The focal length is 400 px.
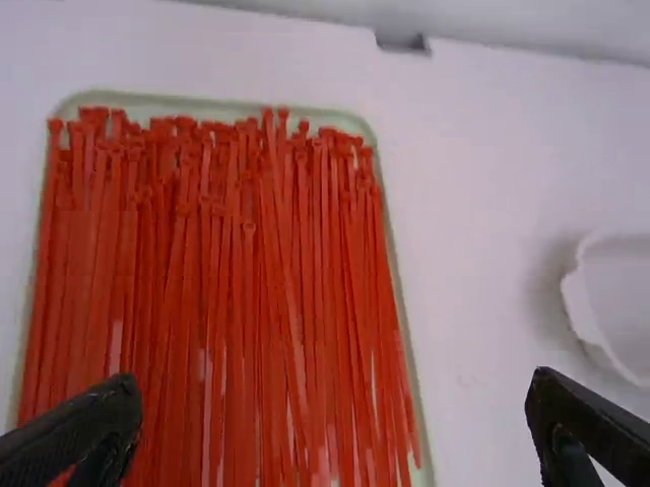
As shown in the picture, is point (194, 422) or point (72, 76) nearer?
point (194, 422)

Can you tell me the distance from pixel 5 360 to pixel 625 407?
481 millimetres

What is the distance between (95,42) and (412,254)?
32.7 centimetres

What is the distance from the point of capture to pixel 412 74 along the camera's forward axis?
427 mm

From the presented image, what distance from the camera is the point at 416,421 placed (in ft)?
0.98

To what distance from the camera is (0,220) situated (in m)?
0.26

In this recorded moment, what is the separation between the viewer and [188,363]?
0.26 m

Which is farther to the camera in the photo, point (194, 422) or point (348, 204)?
point (348, 204)

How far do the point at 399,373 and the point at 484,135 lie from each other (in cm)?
27.2

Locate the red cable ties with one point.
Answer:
[204, 305]

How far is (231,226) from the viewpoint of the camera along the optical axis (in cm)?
29.9

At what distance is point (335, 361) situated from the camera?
29.0cm

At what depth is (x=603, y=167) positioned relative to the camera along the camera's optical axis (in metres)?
0.46

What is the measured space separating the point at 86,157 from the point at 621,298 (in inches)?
19.39

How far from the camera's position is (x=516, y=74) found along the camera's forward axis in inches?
18.74

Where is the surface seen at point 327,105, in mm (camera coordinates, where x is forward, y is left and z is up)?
(379, 6, 136)

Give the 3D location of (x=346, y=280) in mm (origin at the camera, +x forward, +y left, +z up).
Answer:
(314, -10, -26)

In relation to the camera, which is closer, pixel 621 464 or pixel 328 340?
pixel 621 464
